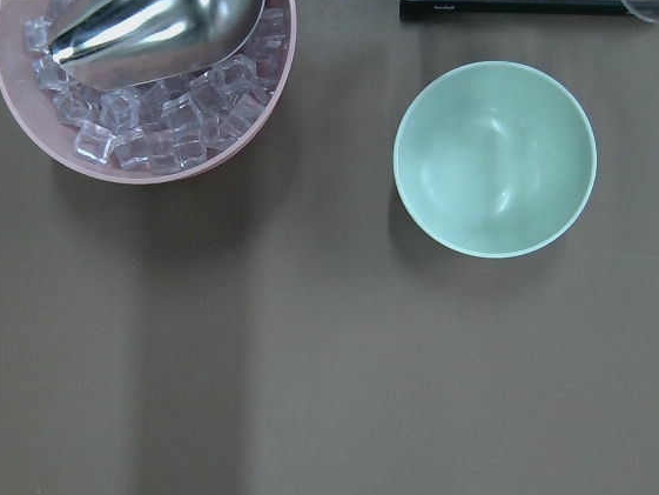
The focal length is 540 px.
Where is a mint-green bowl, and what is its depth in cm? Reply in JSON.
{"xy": [496, 154], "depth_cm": 41.8}
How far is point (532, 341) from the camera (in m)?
0.419
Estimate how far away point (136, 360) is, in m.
0.436
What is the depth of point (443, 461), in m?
0.419
